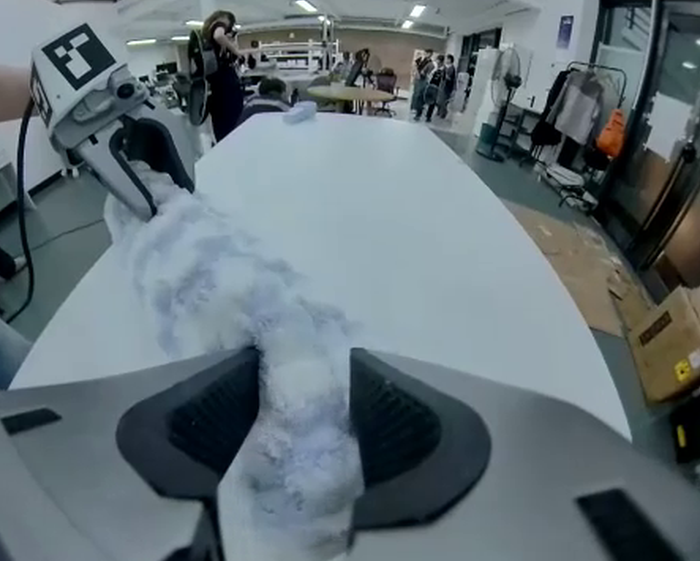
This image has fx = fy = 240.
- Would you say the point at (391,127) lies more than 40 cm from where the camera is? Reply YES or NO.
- YES.
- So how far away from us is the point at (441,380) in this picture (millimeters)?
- 84 mm.
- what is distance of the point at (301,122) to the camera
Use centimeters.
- 57 cm.
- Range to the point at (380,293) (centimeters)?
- 22 cm.
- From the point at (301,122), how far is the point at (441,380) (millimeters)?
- 709 mm.
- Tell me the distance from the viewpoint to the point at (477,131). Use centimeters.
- 375 cm.
